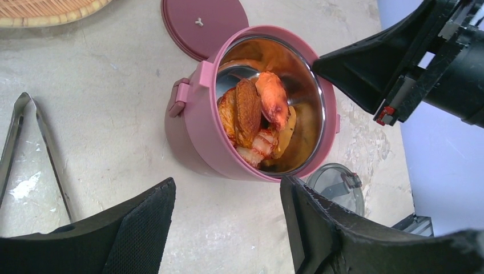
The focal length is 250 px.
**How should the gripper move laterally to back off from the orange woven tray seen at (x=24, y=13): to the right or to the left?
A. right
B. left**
A.

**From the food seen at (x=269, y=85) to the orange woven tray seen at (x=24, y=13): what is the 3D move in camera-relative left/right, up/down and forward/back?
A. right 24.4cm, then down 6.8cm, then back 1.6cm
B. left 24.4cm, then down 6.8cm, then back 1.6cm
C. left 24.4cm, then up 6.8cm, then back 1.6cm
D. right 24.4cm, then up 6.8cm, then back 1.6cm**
C.

